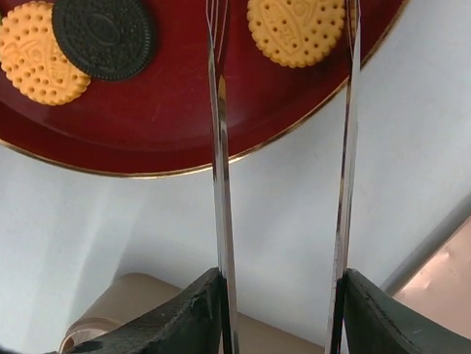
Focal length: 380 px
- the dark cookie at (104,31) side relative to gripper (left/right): Left.
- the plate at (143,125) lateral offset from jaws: 3 in to the left.
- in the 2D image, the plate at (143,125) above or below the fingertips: Above.
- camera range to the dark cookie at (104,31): 7 in.
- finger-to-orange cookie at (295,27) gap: 5 in.
